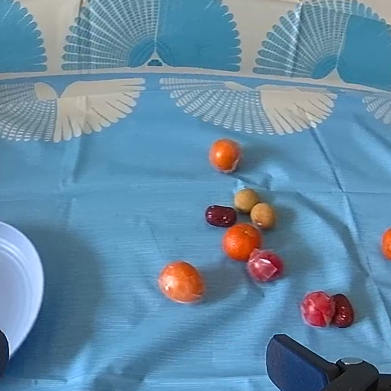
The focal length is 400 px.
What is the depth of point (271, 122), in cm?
51.2
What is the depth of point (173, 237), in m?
0.40
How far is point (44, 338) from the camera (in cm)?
33.5
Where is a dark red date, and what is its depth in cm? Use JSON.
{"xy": [218, 215], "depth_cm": 39.6}
